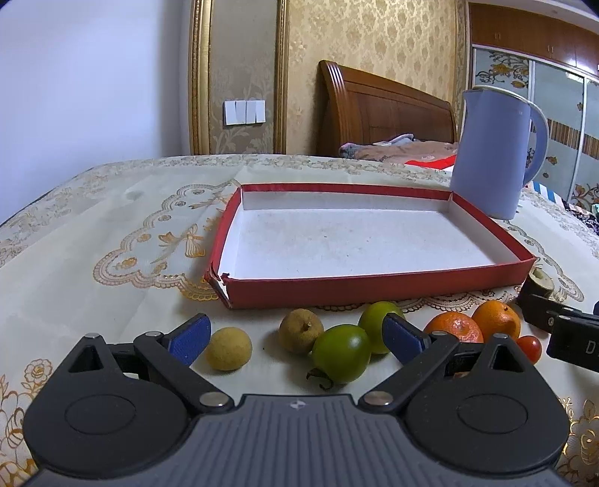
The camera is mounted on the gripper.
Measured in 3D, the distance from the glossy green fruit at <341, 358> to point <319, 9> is 144.3cm.
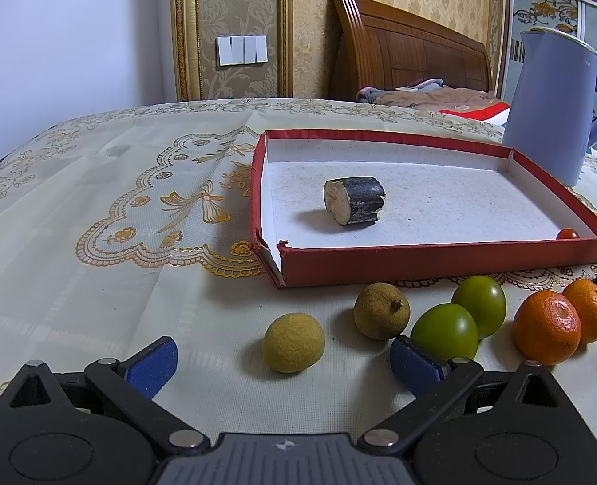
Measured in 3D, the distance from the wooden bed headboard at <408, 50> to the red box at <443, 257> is 151.2cm.
